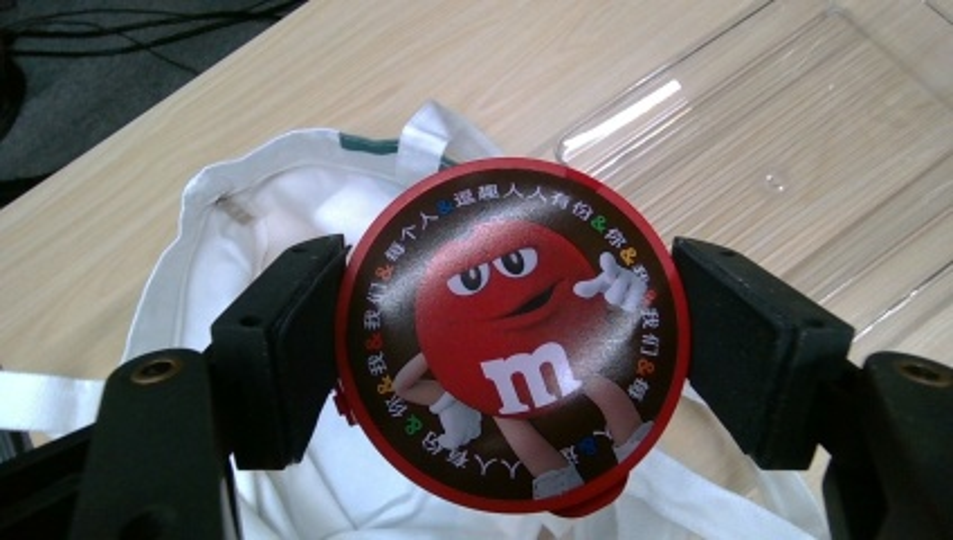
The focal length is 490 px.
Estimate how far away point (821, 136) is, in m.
0.323
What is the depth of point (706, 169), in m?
0.326
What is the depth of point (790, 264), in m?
0.305
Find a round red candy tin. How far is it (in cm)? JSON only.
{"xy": [513, 309], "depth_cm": 8.0}
